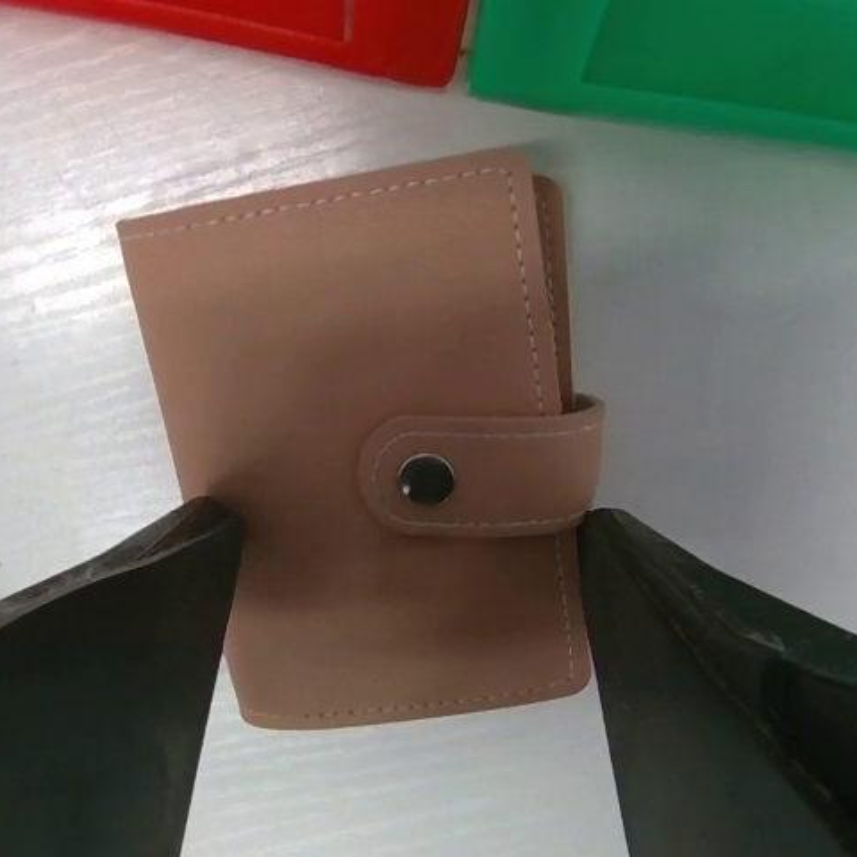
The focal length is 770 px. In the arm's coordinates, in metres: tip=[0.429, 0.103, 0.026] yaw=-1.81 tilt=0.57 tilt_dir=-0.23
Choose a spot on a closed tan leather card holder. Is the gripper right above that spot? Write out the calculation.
Closed tan leather card holder: pixel (329, 324)
Where the gripper would land: (406, 519)
Gap right in the picture ≈ -0.013 m
Gap up in the picture ≈ 0.039 m
Picture right, in the arm's axes = (cos(yaw), sin(yaw)) = (cos(-1.81), sin(-1.81)) = (-0.237, -0.972)
Picture up, in the arm's axes = (-sin(yaw), cos(yaw)) = (0.972, -0.237)
Move = gap right · picture right + gap up · picture up = -0.013 · (-0.237, -0.972) + 0.039 · (0.972, -0.237) = (0.041, 0.003) m
Goal = tip + move = (0.429, 0.103) + (0.041, 0.003) = (0.470, 0.106) m
Distance to move = √(0.041² + 0.003²) = 0.041 m
Lined up (within 0.02 m)? 0.041 ≥ 0.02, so no
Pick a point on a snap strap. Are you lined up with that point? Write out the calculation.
Snap strap: pixel (479, 474)
Where the gripper would land: (406, 519)
Gap right in the picture ≈ 0.013 m
Gap up in the picture ≈ 0.014 m
Picture right, in the arm's axes = (cos(yaw), sin(yaw)) = (cos(-1.81), sin(-1.81)) = (-0.237, -0.972)
Picture up, in the arm's axes = (-sin(yaw), cos(yaw)) = (0.972, -0.237)
Move = gap right · picture right + gap up · picture up = 0.013 · (-0.237, -0.972) + 0.014 · (0.972, -0.237) = (0.011, -0.016) m
Goal = tip + move = (0.429, 0.103) + (0.011, -0.016) = (0.440, 0.087) m
Distance to move = √(0.011² + (-0.016)²) = 0.019 m
Lined up (within 0.02 m)? 0.019 < 0.02, so yes
